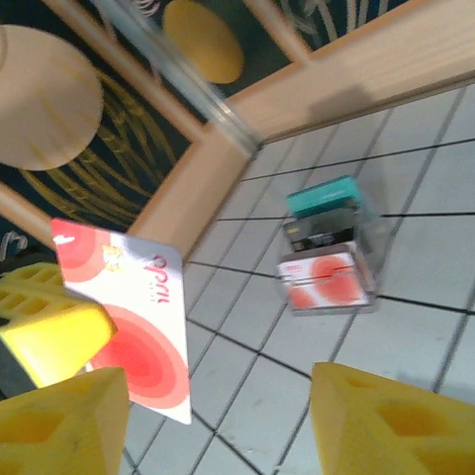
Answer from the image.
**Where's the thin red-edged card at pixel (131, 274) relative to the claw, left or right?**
left

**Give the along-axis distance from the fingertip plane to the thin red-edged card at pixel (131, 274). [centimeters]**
4.7 cm

